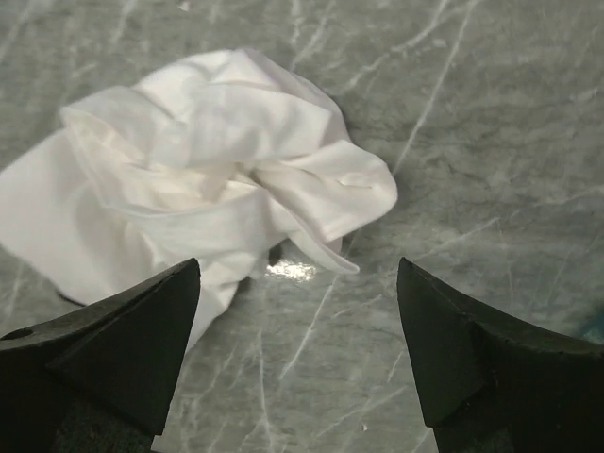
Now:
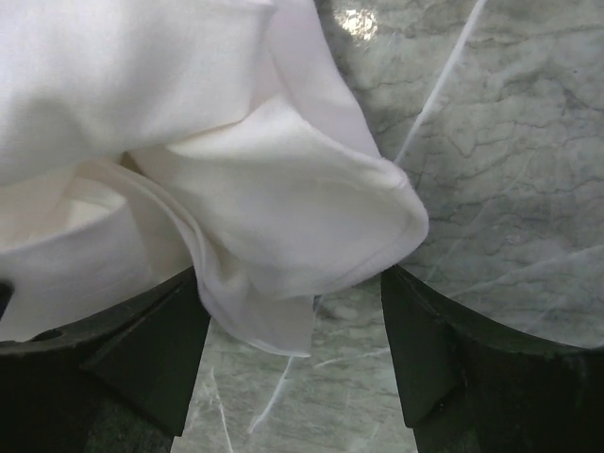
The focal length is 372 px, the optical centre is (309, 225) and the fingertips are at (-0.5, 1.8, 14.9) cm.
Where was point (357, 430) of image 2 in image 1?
[355, 362]
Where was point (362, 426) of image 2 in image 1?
[359, 357]
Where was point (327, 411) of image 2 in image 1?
[337, 350]
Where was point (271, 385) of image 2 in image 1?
[301, 336]
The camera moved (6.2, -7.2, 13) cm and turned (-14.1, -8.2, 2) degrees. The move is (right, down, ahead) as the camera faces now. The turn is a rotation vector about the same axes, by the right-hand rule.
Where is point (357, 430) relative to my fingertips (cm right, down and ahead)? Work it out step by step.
Match in image 1: (355, 362)
Lens distortion: small
With the camera's turn undone = (355, 362) rotated by (14.1, 8.2, -2) degrees = (410, 265)
Disparity in y = 265 − 430 = -165 px
Pixels from centre = 265 − 225 = 40 px
Depth = (focal length × move down − pixels from centre × move ahead) / disparity = (372 × (-7.2) − 40 × 13) / (-165) = (-2678.4 − 520) / (-165) = -3198.4 / (-165) = 19.4 cm
Right of the camera ≈ 2.5 cm
Down from the camera ≈ 10.9 cm
Offset = (right, down, depth) − fingertips = (2.5, 10.9, 19.4) − (-0.5, 1.8, 14.9) = (3.0, 9.1, 4.5) cm
Between the fingers? no
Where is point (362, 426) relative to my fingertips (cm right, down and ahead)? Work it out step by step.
Match in image 1: (359, 357)
Lens distortion: small
With the camera's turn undone = (359, 357) rotated by (14.1, 8.2, -2) degrees = (414, 260)
Disparity in y = 260 − 426 = -166 px
Pixels from centre = 260 − 225 = 35 px
Depth = (focal length × move down − pixels from centre × move ahead) / disparity = (372 × (-7.2) − 35 × 13) / (-166) = (-2678.4 − 455) / (-166) = -3133.4 / (-166) = 18.9 cm
Right of the camera = (x − centre x) × depth / focal length = (362 − 309) × 18.9 / 372 = 2.7 cm
Down from the camera = (y − centre y) × depth / focal length = (426 − 225) × 18.9 / 372 = 10.2 cm
Offset = (right, down, depth) − fingertips = (2.7, 10.2, 18.9) − (-0.5, 1.8, 14.9) = (3.2, 8.4, 4.0) cm
Between the fingers? no
